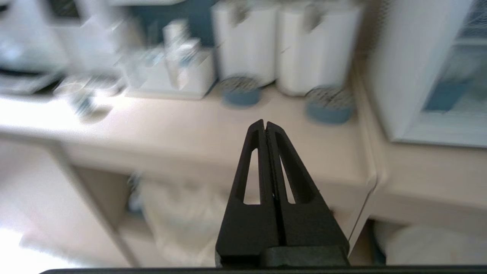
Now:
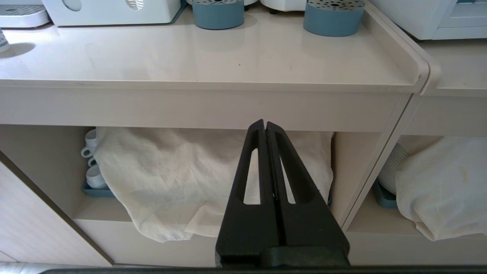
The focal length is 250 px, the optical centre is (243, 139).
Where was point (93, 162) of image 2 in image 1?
[134, 189]
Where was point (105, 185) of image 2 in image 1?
[139, 210]
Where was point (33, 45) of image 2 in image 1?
[106, 110]
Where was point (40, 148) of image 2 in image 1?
[100, 177]
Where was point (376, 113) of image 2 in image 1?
[343, 198]
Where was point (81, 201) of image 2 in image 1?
[122, 219]
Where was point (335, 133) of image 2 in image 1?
hidden
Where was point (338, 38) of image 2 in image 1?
[328, 127]
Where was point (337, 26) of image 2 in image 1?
[326, 118]
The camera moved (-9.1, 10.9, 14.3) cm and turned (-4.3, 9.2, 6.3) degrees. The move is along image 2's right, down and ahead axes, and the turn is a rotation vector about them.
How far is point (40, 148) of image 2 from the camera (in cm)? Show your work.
Match in image 1: (100, 177)
Lens distortion: small
Corrected for the turn = (100, 177) rotated by (4.3, -9.2, -6.3) degrees = (48, 181)
Shift in y = 181 − 148 = 33 px
Pixels from centre = 181 − 139 = 42 px
Depth = (focal length × move down − pixels from centre × move ahead) ÷ shift = (250 × 10.9 − 42 × 14.3) ÷ 33 = (2725 − 600.6) ÷ 33 = 2124.4 ÷ 33 = 64.4 cm
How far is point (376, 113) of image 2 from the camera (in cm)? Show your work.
Match in image 1: (343, 198)
Lens distortion: small
Corrected for the turn = (343, 198) rotated by (4.3, -9.2, -6.3) degrees = (302, 168)
Shift in x = 302 − 376 = -74 px
Pixels from centre = 302 − 243 = 59 px
Depth = (focal length × move right − pixels from centre × move ahead) ÷ shift = (250 × (-9.1) − 59 × 14.3) ÷ (-74) = (-2275 − 843.7) ÷ (-74) = -3118.7 ÷ (-74) = 42.1 cm
